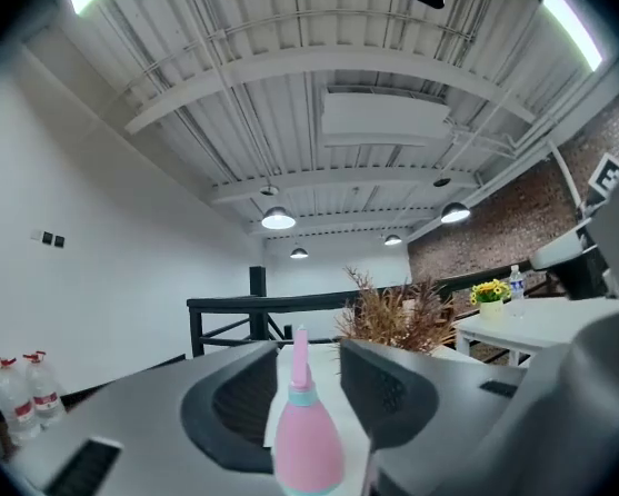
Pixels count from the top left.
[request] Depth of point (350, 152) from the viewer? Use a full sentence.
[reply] Point (350, 152) sits 2.45 meters from the camera.
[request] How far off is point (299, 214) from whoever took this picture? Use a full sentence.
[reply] From the viewpoint of this photo, point (299, 214) is 4.32 meters away.
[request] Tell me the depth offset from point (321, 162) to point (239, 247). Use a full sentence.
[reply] Taking point (321, 162) as the reference, point (239, 247) is farther away by 1.03 meters.
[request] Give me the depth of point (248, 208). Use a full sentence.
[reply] As far as I can tell, point (248, 208) is 3.69 meters from the camera.
